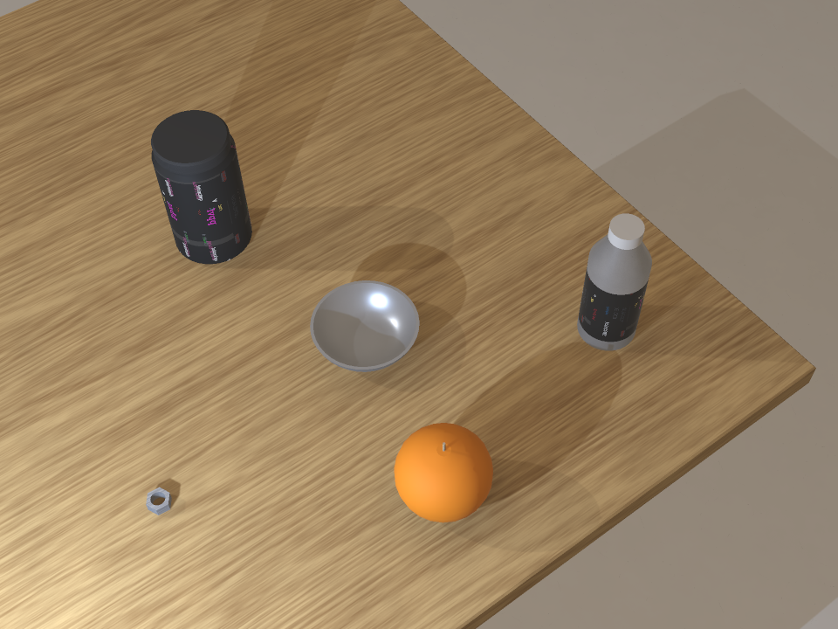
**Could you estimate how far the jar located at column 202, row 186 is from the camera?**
105.9 cm

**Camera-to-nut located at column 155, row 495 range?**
100.1 cm

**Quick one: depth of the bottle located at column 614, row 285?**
100.9 cm

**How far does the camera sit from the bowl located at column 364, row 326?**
110.5 cm

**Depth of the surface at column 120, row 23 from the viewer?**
137.5 cm

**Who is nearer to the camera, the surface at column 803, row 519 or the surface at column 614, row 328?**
the surface at column 614, row 328

